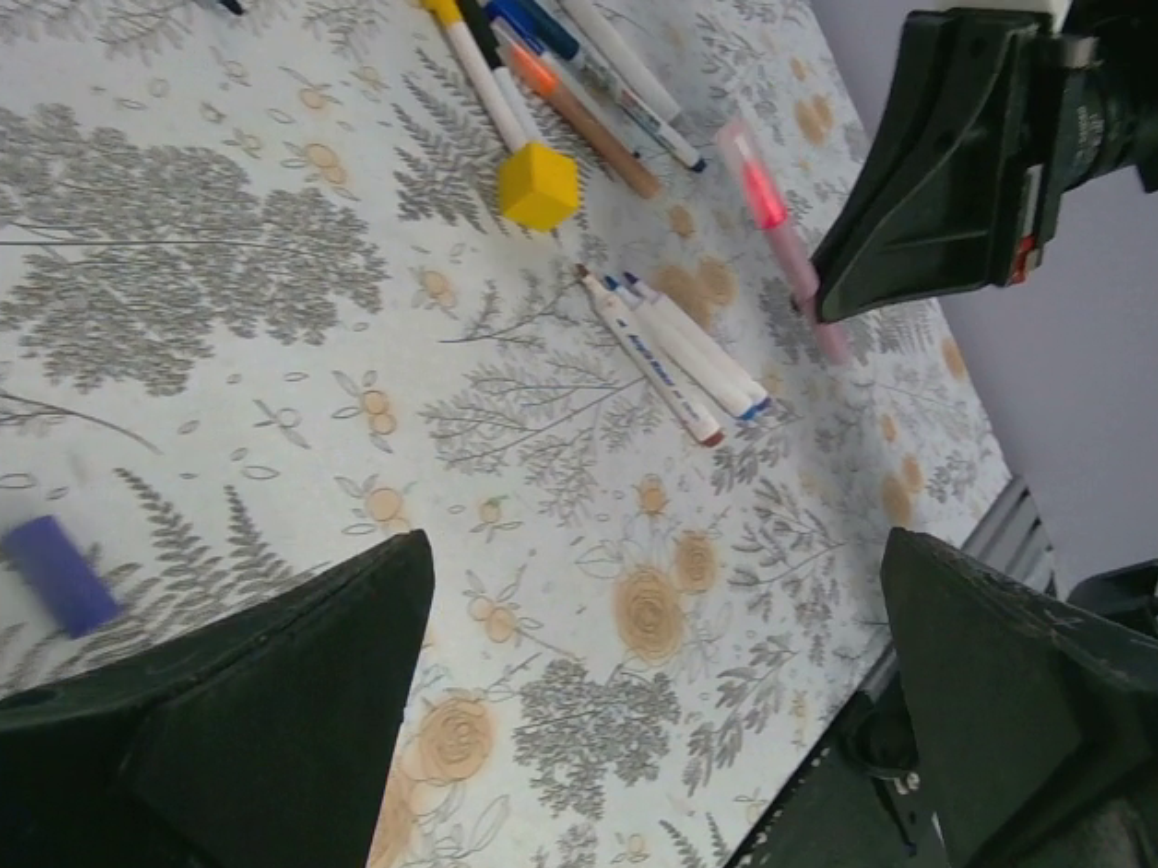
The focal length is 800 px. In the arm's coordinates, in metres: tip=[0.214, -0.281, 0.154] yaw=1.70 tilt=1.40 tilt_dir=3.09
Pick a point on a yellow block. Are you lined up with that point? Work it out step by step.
Yellow block: pixel (537, 175)
Spot straight below the gripper: (323, 657)
Error right in the image ≈ 0.041 m
Error up in the image ≈ 0.204 m
Image right, in the arm's axes = (cos(yaw), sin(yaw)) = (cos(1.70), sin(1.70)) = (-0.129, 0.992)
Image up, in the arm's axes = (-sin(yaw), cos(yaw)) = (-0.992, -0.129)
Move = error right × image right + error up × image up = 0.041 × (-0.129, 0.992) + 0.204 × (-0.992, -0.129) = (-0.208, 0.014) m
New position = tip + move = (0.214, -0.281) + (-0.208, 0.014) = (0.006, -0.267) m
Distance to move = √((-0.208)² + 0.014²) = 0.208 m
Lined up (within 0.02 m)? 0.208 ≥ 0.02, so no
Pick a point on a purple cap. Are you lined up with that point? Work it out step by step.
Purple cap: pixel (37, 548)
Spot straight below the gripper: (323, 657)
Error right in the image ≈ -0.078 m
Error up in the image ≈ 0.014 m
Image right, in the arm's axes = (cos(yaw), sin(yaw)) = (cos(1.70), sin(1.70)) = (-0.129, 0.992)
Image up, in the arm's axes = (-sin(yaw), cos(yaw)) = (-0.992, -0.129)
Move = error right × image right + error up × image up = -0.078 × (-0.129, 0.992) + 0.014 × (-0.992, -0.129) = (-0.004, -0.079) m
New position = tip + move = (0.214, -0.281) + (-0.004, -0.079) = (0.210, -0.360) m
Distance to move = √((-0.004)² + (-0.079)²) = 0.079 m
Lined up (within 0.02 m)? 0.079 ≥ 0.02, so no
